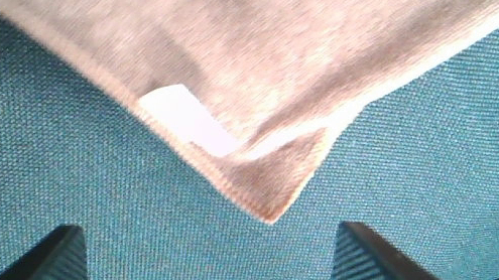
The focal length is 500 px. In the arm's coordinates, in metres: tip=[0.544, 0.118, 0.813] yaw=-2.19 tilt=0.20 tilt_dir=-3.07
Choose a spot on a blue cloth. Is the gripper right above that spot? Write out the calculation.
Blue cloth: at (7, 148)
Going straight down, the gripper lands at: (178, 105)
Offset right in the picture ~ -0.064 m
Offset up in the picture ~ -0.015 m
Picture right, in the arm's axes = (cos(yaw), sin(yaw)) = (cos(-2.19), sin(-2.19)) = (-0.580, -0.814)
Picture up, in the arm's axes = (-sin(yaw), cos(yaw)) = (0.814, -0.580)
Move = offset right * picture right + offset up * picture up = -0.064 * (-0.580, -0.814) + (-0.015) * (0.814, -0.580) = (0.025, 0.061) m
Target = tip + move = (0.544, 0.118) + (0.025, 0.061) = (0.569, 0.179) m
Length of the move = sqrt(0.025**2 + 0.061**2) = 0.066 m
Lined up (within 0.02 m)? 0.066 >= 0.02, so no
